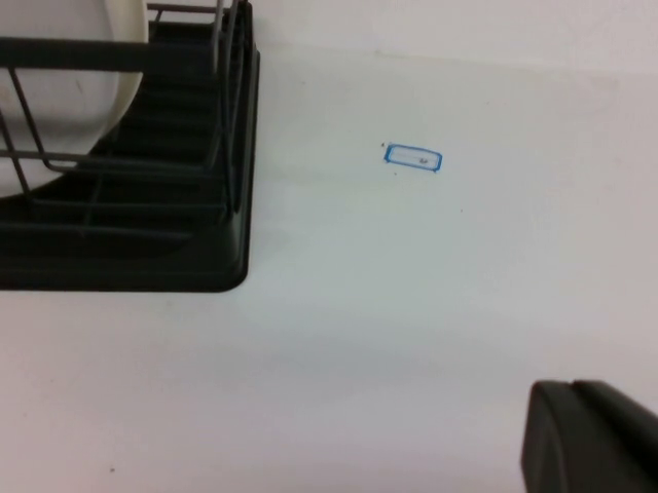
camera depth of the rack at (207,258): 13 in
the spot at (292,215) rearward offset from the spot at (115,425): 4 in
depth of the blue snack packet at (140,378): not in this picture
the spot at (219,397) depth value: 11 in
